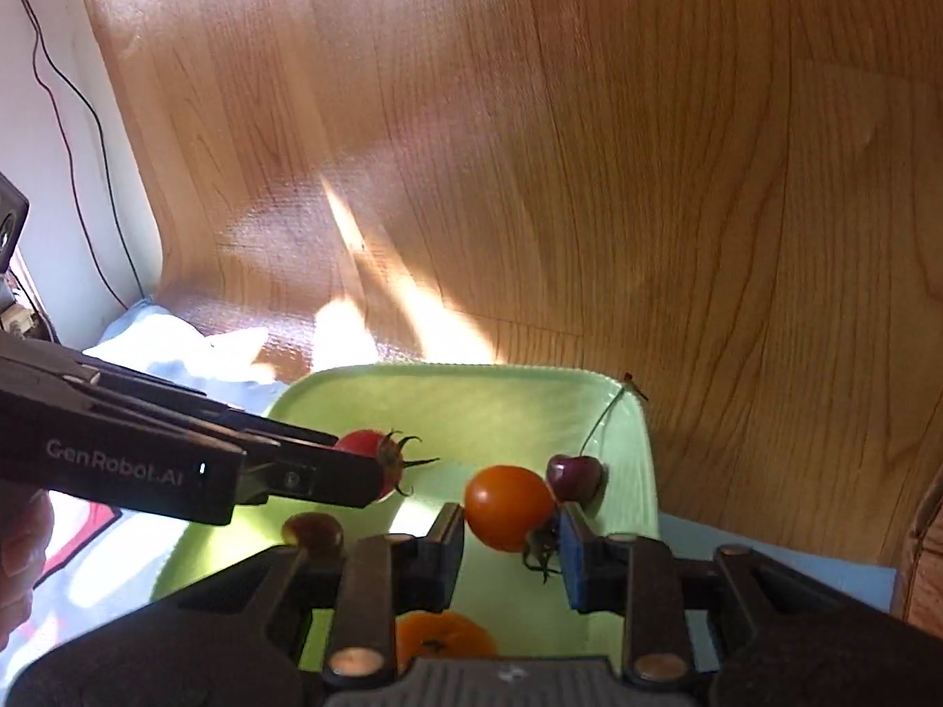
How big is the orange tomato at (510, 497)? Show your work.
Actual size ~ 2.4 cm
Edge pixels: (478, 538), (531, 471)
Size in the image = sqrt((531 - 478)**2 + (538 - 471)**2) = 85 px
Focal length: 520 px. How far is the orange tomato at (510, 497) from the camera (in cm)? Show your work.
Distance = focal length * actual size / size in the image = 520 * 2.4 / 85 = 14.7 cm
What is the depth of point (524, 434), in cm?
25.0
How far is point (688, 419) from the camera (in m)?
0.247
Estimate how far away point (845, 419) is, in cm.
20.0
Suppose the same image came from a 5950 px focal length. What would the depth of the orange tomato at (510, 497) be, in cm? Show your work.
Distance = focal length * actual size / size in the image = 5950 * 2.4 / 85 = 168.0 cm
